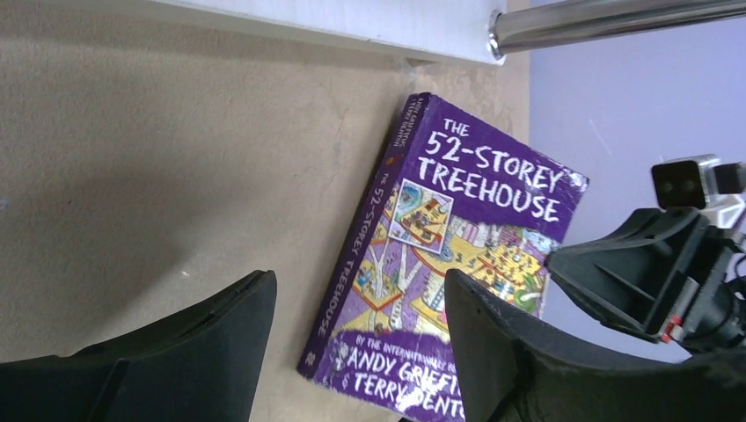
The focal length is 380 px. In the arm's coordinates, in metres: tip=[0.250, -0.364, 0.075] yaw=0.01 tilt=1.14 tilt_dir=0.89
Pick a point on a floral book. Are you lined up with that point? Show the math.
Floral book: at (467, 208)
Going straight down, the gripper lands at: (254, 260)
Offset right in the image ≈ 0.125 m
Offset up in the image ≈ 0.023 m
Image right, in the arm's axes = (cos(yaw), sin(yaw)) = (cos(0.01), sin(0.01)) = (1.000, 0.010)
Image up, in the arm's axes = (-sin(yaw), cos(yaw)) = (-0.010, 1.000)
Move = offset right × image right + offset up × image up = 0.125 × (1.000, 0.010) + 0.023 × (-0.010, 1.000) = (0.125, 0.024) m
New position = tip + move = (0.250, -0.364) + (0.125, 0.024) = (0.375, -0.340) m
Distance to move = √(0.125² + 0.024²) = 0.127 m
Lined up (within 0.02 m)? 0.127 ≥ 0.02, so no
